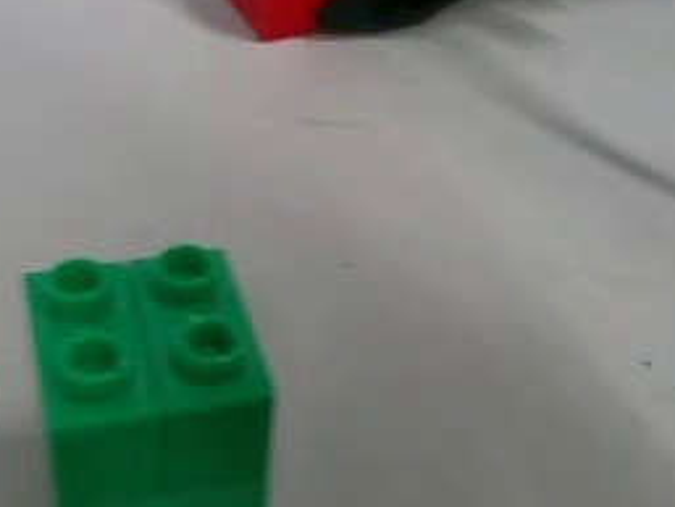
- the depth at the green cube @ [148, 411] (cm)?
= 13.2
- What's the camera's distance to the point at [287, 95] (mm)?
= 266
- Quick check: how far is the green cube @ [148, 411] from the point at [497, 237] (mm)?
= 115
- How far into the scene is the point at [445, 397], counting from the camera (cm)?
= 18.9
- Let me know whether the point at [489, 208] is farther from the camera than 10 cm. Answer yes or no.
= Yes
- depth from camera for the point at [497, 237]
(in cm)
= 22.9
